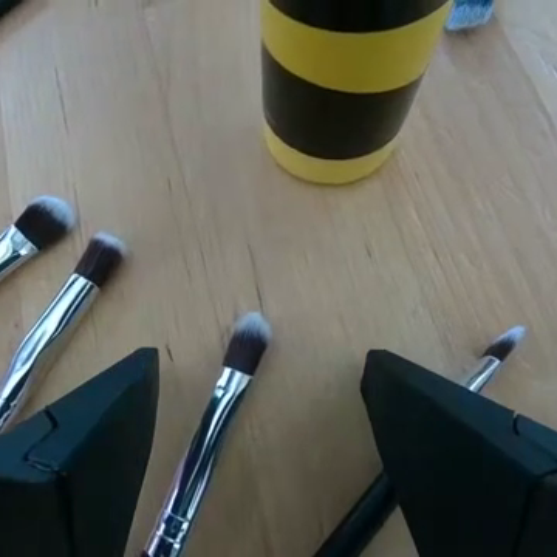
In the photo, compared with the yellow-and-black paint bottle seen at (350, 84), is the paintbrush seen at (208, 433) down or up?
down
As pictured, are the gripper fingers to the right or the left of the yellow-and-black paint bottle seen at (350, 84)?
left
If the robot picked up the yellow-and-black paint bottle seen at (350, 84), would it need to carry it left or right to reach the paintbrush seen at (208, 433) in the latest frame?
left
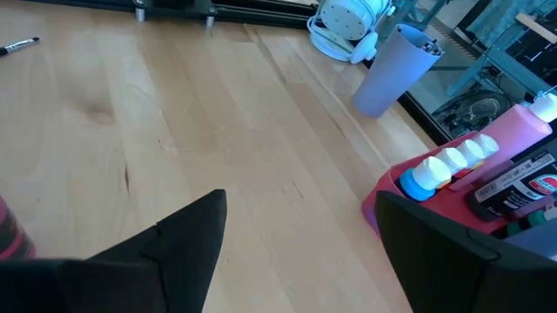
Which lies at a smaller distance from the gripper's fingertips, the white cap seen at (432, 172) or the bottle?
the white cap
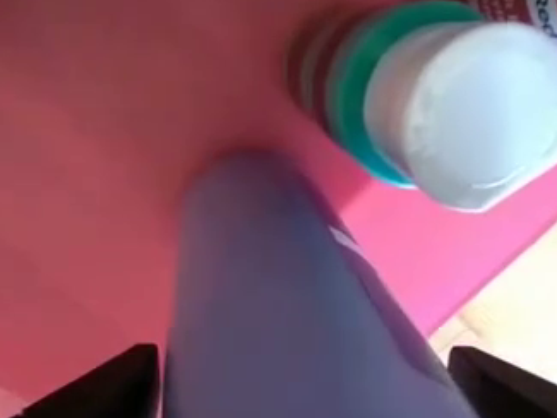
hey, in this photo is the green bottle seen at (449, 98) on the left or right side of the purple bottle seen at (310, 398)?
right
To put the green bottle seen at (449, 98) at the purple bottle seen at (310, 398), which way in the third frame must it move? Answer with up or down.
down
